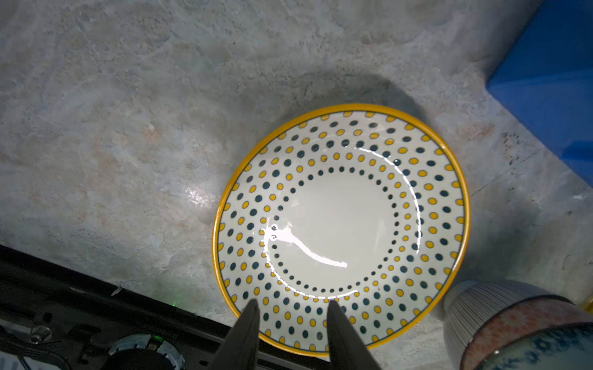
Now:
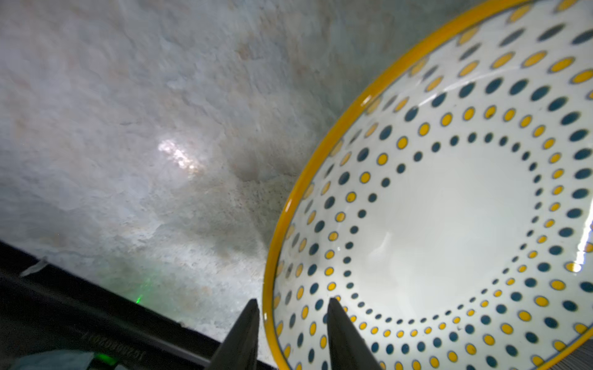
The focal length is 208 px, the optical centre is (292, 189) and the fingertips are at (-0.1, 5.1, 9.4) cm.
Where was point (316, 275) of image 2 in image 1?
[259, 268]
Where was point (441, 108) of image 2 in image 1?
[305, 158]
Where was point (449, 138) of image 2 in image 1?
[317, 171]
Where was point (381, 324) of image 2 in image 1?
[309, 292]
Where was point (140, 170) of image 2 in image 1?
[156, 231]
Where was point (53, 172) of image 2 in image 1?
[118, 241]
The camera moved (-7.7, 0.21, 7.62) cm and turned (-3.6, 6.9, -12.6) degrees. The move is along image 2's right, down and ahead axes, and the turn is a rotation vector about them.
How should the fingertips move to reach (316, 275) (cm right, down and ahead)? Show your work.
Same point in image 1: (259, 268)
Lens distortion: small
Without the rotation = (259, 268) rotated by (3.6, -6.9, 12.6) degrees = (218, 244)
Parallax in x = 218 − 316 = -98 px
Pixels from centre = 218 − 292 = -74 px
Depth = (focal length × move right − pixels from centre × move ahead) ÷ parallax = (208 × (-7.7) − (-74) × 7.62) ÷ (-98) = (-1601.6 − (-563.88)) ÷ (-98) = -1037.72 ÷ (-98) = 10.6 cm
Right of the camera ≈ 1.2 cm
Down from the camera ≈ 4.1 cm
Offset = (right, down, depth) − fingertips = (1.2, 4.1, 10.6) − (-0.1, 5.1, 9.4) = (1.3, -1.0, 1.2) cm
Between the fingers? no
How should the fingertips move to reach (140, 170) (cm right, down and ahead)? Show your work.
Same point in image 1: (156, 231)
Lens distortion: small
Without the rotation = (156, 231) rotated by (3.6, -6.9, 12.6) degrees = (113, 185)
Parallax in x = 113 − 140 = -27 px
Pixels from centre = 113 − 292 = -179 px
Depth = (focal length × move right − pixels from centre × move ahead) ÷ parallax = (208 × (-7.7) − (-179) × 7.62) ÷ (-27) = (-1601.6 − (-1363.98)) ÷ (-27) = -237.62 ÷ (-27) = 8.8 cm
Right of the camera = (x − centre x) × depth ÷ focal length = (140 − 292) × 8.8 ÷ 208 = -6.4 cm
Down from the camera = (y − centre y) × depth ÷ focal length = (170 − 189) × 8.8 ÷ 208 = -0.8 cm
Offset = (right, down, depth) − fingertips = (-6.4, -0.8, 8.8) − (-0.1, 5.1, 9.4) = (-6.3, -5.9, -0.6) cm
Between the fingers? no
